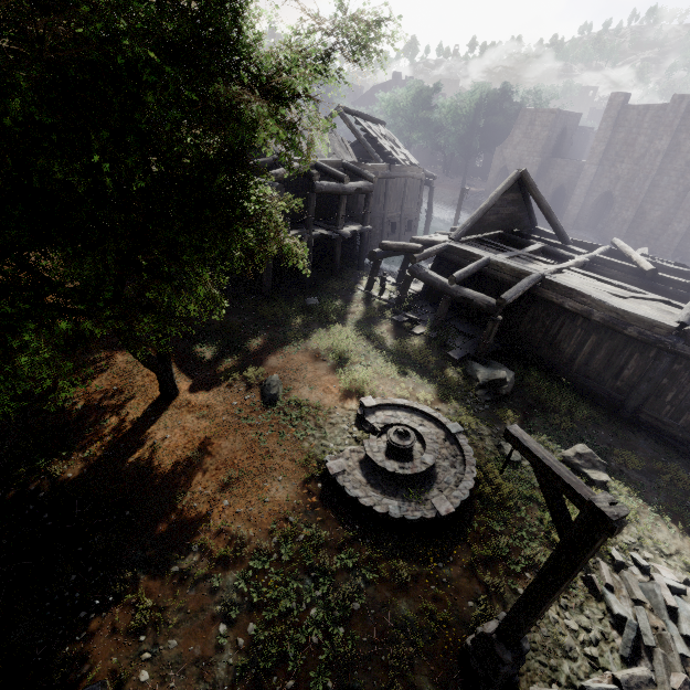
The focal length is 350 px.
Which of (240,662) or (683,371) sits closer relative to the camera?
(240,662)

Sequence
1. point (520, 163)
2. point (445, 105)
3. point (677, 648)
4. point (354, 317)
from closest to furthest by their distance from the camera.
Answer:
point (677, 648) → point (354, 317) → point (520, 163) → point (445, 105)

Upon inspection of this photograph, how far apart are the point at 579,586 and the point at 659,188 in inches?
1534

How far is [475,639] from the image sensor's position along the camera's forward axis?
617cm

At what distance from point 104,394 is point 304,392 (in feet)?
19.8

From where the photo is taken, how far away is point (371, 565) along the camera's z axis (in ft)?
25.1

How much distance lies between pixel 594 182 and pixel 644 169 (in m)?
4.23

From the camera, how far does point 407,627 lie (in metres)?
6.79

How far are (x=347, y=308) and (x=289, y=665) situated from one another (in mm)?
13040

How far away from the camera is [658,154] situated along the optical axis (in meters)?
31.1

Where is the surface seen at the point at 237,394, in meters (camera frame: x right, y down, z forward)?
(-3.46, 1.60, 11.44)

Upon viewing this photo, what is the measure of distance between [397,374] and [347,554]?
6901 millimetres

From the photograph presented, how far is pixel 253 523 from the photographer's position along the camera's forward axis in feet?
26.5

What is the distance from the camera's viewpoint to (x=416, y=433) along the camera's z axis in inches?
399

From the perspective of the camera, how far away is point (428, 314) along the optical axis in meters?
17.0

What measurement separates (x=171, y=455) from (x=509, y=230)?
20.1 metres

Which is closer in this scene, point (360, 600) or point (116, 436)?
point (360, 600)

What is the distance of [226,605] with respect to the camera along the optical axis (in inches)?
266

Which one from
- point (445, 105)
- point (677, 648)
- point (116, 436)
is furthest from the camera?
point (445, 105)

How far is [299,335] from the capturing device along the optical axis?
47.8 ft

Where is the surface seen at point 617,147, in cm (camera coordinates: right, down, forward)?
(2619, -1900, 3358)

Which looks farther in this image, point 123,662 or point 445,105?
point 445,105

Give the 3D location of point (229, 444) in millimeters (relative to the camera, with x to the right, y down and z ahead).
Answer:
(-3204, 2739, 9806)
